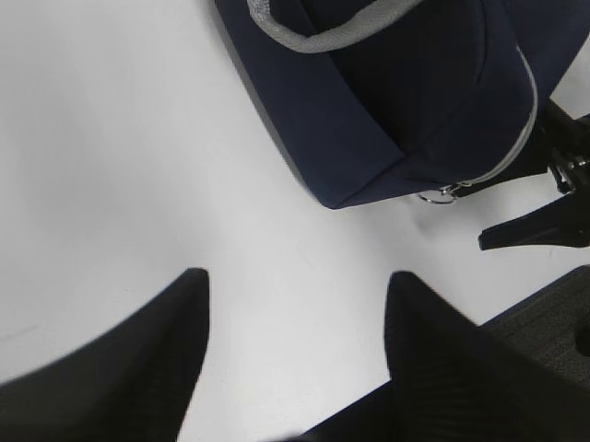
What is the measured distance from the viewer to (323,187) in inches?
14.15

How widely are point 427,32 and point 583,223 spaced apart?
5.54 inches

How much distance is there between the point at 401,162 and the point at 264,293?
0.157 m

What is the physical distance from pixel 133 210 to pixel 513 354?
1.063 feet

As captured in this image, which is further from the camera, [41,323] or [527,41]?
[41,323]

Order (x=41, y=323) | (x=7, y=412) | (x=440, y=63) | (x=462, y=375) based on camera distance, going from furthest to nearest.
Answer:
(x=41, y=323)
(x=440, y=63)
(x=462, y=375)
(x=7, y=412)

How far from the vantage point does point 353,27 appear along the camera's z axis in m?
0.242

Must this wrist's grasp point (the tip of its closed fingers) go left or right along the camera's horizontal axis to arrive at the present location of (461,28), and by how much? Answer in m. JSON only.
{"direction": "right", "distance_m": 0.072}

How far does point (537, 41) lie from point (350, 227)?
0.654ft

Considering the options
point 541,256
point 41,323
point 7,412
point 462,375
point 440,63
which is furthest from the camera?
point 541,256

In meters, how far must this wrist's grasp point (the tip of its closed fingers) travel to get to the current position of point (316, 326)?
0.255

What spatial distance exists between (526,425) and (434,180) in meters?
0.241

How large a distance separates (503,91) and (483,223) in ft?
0.733

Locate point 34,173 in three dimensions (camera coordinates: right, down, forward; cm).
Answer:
(-19.9, -2.5, 34.9)

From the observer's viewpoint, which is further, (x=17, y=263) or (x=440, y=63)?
(x=17, y=263)

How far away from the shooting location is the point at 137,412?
0.238 ft

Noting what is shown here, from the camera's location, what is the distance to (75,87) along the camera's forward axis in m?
0.369

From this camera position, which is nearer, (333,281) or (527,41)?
(527,41)

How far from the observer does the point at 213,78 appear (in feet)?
1.295

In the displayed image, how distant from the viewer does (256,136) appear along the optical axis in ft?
1.283

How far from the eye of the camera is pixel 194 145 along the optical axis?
1.243 feet

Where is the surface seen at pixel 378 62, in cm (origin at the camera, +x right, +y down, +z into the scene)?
(4.6, -8.0, 25.3)

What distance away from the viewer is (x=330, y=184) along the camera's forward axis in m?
0.349

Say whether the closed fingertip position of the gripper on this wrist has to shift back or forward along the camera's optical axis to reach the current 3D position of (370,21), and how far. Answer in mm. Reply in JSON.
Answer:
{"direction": "forward", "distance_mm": 112}

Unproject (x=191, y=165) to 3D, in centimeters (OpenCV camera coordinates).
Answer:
(-8.6, -3.4, 37.5)

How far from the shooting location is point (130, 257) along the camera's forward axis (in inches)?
13.78

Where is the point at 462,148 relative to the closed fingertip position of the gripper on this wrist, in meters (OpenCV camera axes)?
(0.089, -0.063, 0.127)
